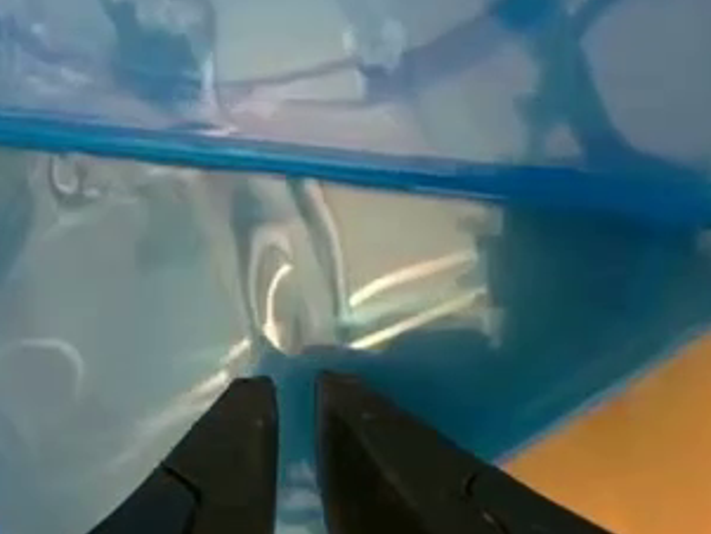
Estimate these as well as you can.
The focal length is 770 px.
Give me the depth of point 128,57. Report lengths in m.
About 0.122 m.
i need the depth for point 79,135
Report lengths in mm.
122 mm, roughly.
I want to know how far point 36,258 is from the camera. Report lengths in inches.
About 5.1 in.
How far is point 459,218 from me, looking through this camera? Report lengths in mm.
Approximately 119 mm.
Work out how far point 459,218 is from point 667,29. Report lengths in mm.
Estimated: 38 mm.
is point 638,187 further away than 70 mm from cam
yes
